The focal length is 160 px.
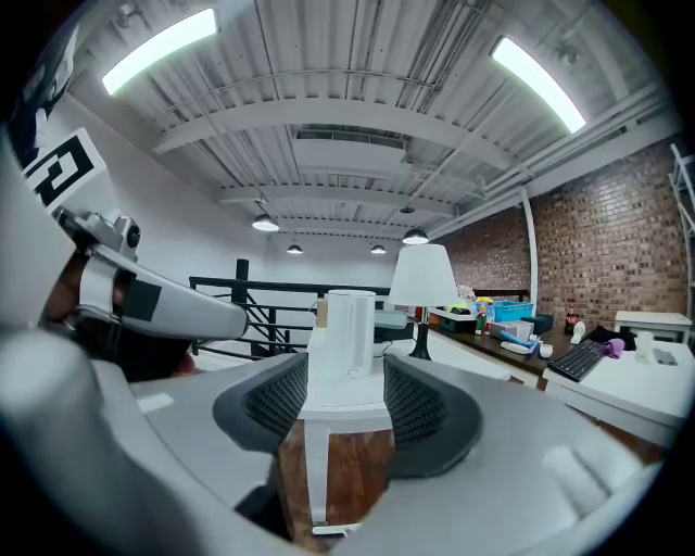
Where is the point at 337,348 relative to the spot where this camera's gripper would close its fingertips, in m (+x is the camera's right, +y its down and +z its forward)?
(-0.012, 0.136, 0.291)

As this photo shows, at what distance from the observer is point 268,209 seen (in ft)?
13.35

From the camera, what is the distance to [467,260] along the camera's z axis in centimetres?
310.1

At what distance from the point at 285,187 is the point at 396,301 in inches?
136.49

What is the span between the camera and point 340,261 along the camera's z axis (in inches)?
204.43

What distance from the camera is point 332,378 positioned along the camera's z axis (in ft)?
1.26

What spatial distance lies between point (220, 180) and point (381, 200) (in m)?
3.40

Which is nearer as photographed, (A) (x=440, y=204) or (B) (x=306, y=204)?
(A) (x=440, y=204)

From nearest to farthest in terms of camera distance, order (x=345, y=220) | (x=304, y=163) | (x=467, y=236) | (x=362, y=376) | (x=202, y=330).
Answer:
1. (x=202, y=330)
2. (x=362, y=376)
3. (x=304, y=163)
4. (x=467, y=236)
5. (x=345, y=220)

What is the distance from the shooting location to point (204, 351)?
1.41 metres

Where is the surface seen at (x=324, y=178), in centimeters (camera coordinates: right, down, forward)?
(-39.4, -184.3, 286.0)

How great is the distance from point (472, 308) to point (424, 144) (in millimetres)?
2311

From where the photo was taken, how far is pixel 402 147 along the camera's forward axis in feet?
5.64

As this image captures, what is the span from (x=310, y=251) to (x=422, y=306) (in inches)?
195.77

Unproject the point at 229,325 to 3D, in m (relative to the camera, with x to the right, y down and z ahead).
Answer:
(-0.075, 0.033, 0.092)

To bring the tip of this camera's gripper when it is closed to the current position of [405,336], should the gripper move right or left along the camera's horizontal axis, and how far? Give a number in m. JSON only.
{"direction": "right", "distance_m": 0.285}

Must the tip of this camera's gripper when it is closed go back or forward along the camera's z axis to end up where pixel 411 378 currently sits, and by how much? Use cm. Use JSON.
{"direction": "back", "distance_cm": 3.7}

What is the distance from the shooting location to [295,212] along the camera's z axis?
4.33 m

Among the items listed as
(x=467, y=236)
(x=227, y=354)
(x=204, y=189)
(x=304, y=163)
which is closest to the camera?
(x=227, y=354)

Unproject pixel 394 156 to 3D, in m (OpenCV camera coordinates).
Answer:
(0.659, -1.553, 1.833)

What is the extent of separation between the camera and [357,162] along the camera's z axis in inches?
78.85

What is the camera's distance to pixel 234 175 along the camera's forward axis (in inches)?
100.38

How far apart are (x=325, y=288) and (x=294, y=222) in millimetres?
3938

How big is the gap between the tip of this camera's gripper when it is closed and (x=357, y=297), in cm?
23.5

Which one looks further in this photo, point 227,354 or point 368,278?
point 368,278

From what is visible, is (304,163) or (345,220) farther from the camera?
(345,220)

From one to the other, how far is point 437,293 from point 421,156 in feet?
8.91
